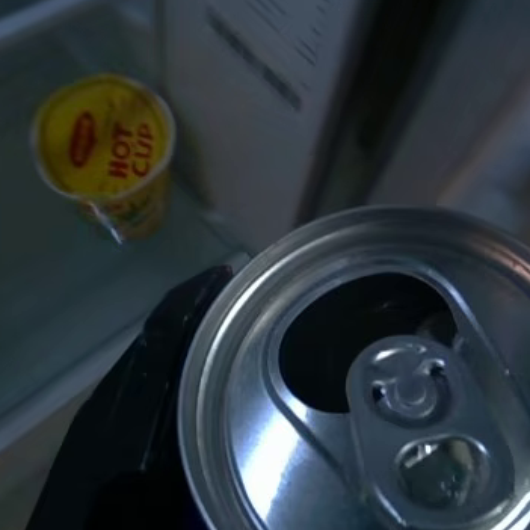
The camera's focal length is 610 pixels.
Width-wise, the yellow cup comes in at 9.8 centimetres.
The image puts the yellow cup at a depth of 41.8 centimetres.
In this image, the depth of the silver-topped drink can is roughly 6.7 centimetres.
